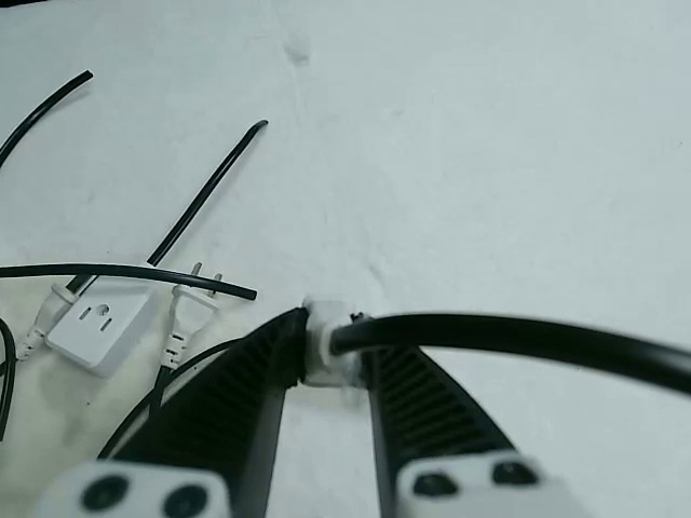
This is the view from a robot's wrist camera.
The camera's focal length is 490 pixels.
Query: Work out whether point [253, 458] or point [92, 241] is the more distant one. Tell me briefly.
Result: Point [92, 241], I'd say.
Query: Which object has the greater depth, point [401, 365] or point [78, 225]? Tell me briefly.
Result: Point [78, 225] is farther.
Query: How far is point [141, 283] from where the picture was taken, in cm? Tell me briefly.
Result: 23.1 cm, roughly.
Query: From the camera, how far is point [65, 209], in cm? Tell me briefly.
Result: The camera is 27.6 cm from point [65, 209].
Query: How far from the camera would you say point [156, 355] is, in cm? Tell me briefly.
Result: The depth is 23.2 cm.
